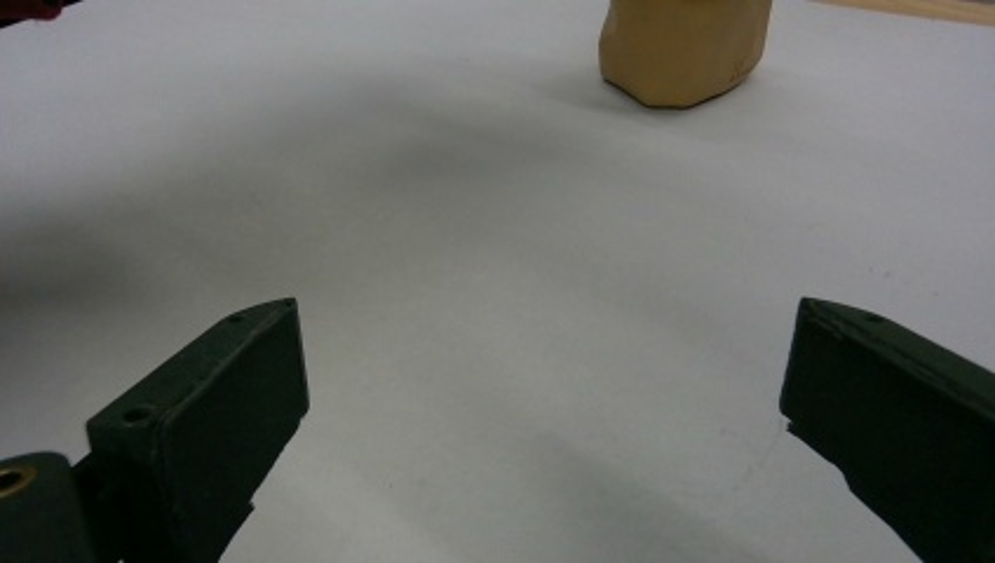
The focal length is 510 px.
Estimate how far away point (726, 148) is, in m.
0.238
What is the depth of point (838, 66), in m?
0.281
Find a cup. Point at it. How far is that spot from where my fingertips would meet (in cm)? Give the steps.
Where the fingertips would meet: pixel (537, 310), depth ≈ 11.2 cm
Cup: pixel (684, 45), depth ≈ 23.4 cm
Forward = object depth - fingertip depth = 23.4 - 11.2 = 12.2 cm
Right of the fingertips ≈ 7.8 cm
Down from the fingertips ≈ -11.5 cm
Straight-line distance = √(forward² + right² + down²) = √(12.2² + 7.8² + (-11.5)²) = 18.5 cm
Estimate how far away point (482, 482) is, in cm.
14.3
